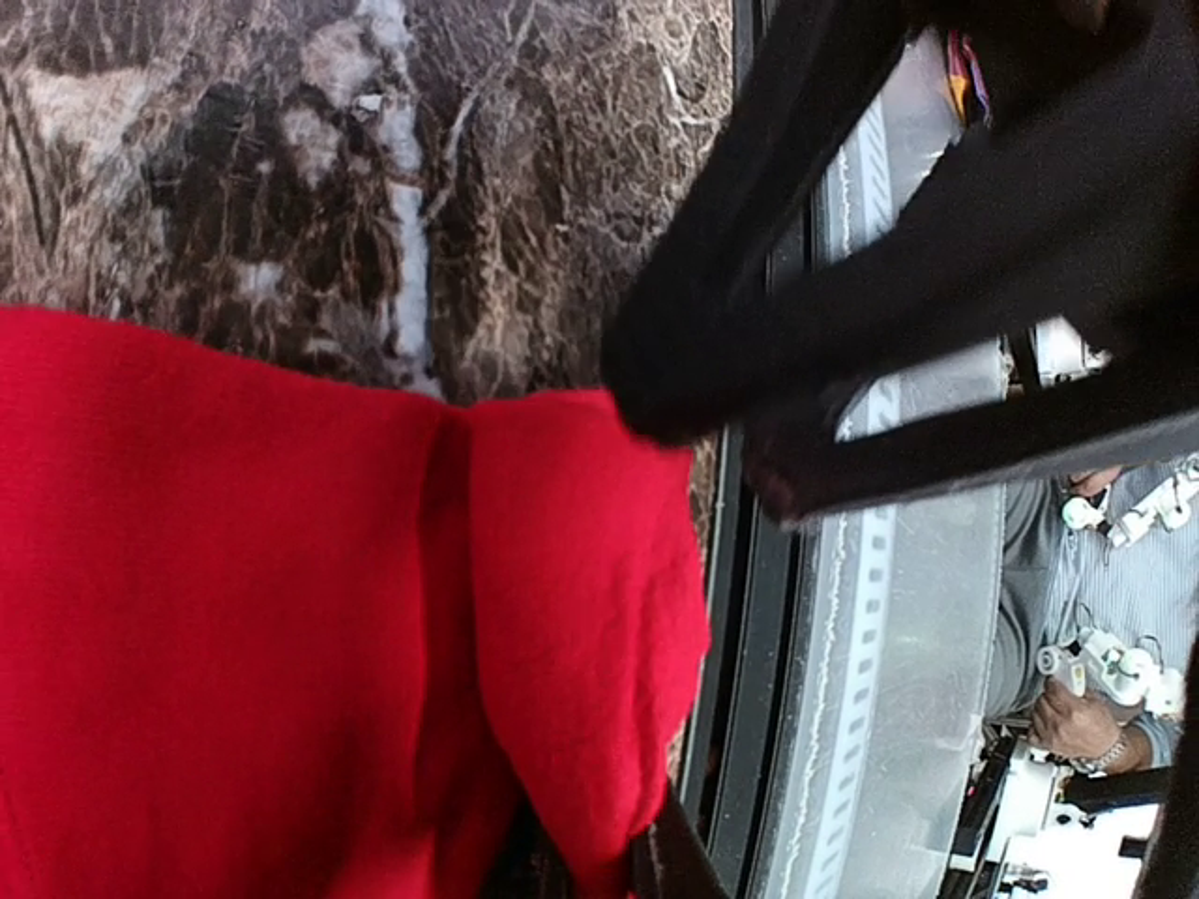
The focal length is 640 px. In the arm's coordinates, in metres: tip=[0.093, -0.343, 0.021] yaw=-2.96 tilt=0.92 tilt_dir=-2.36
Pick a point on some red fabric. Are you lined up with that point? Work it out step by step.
Red fabric: pixel (319, 618)
Spot straight below the gripper: (561, 772)
Offset right in the picture ≈ -0.040 m
Offset up in the picture ≈ 0.032 m
Picture right, in the arm's axes = (cos(yaw), sin(yaw)) = (cos(-2.96), sin(-2.96)) = (-0.984, -0.181)
Picture up, in the arm's axes = (-sin(yaw), cos(yaw)) = (0.181, -0.984)
Move = offset right · picture right + offset up · picture up = -0.040 · (-0.984, -0.181) + 0.032 · (0.181, -0.984) = (0.045, -0.024) m
Goal = tip + move = (0.093, -0.343) + (0.045, -0.024) = (0.138, -0.367) m
Distance to move = √(0.045² + (-0.024)²) = 0.051 m
Lined up (within 0.02 m)? 0.051 ≥ 0.02, so no
